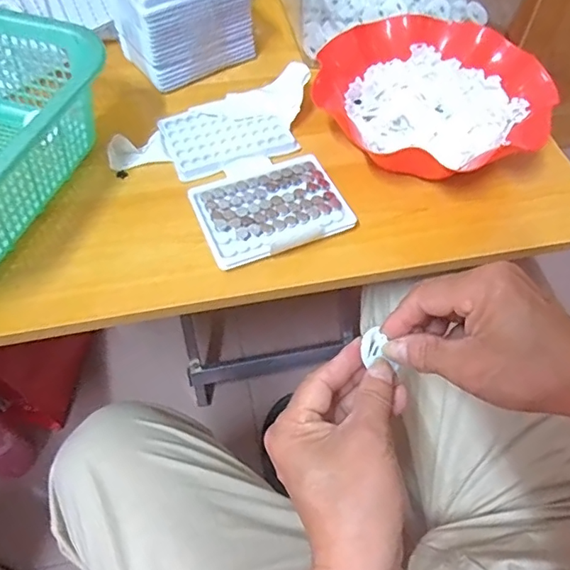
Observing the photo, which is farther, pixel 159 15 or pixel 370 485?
pixel 159 15

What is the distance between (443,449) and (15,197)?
440 mm

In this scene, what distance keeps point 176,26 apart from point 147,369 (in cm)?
61.5

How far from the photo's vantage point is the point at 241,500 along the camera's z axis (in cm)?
42.4

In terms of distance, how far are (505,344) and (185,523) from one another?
0.887ft

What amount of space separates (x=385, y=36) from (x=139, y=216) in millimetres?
330

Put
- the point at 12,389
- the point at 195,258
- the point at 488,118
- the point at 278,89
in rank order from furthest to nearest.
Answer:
the point at 12,389 > the point at 278,89 > the point at 488,118 > the point at 195,258

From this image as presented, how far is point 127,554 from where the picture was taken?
38.0 cm

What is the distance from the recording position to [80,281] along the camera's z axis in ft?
1.47

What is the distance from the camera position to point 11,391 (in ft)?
2.50

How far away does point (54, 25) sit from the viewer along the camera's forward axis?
1.582 feet

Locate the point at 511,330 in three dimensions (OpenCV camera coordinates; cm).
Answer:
(12.2, 2.4, 28.1)

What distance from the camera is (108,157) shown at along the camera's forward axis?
0.53 m

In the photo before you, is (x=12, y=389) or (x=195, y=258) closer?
(x=195, y=258)

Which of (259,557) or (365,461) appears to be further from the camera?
(259,557)

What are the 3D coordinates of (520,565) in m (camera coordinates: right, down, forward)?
(0.157, 0.187, 0.347)

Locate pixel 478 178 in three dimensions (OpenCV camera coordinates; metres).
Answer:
(0.195, -0.107, 0.524)

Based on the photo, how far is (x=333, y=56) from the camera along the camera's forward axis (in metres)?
0.53

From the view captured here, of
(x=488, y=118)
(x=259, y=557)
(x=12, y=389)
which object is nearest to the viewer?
(x=259, y=557)

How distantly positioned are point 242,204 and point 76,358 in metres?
0.56

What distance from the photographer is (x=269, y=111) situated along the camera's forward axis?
559 mm

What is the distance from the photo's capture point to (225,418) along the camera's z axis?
899 mm

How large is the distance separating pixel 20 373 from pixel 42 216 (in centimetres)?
37.3
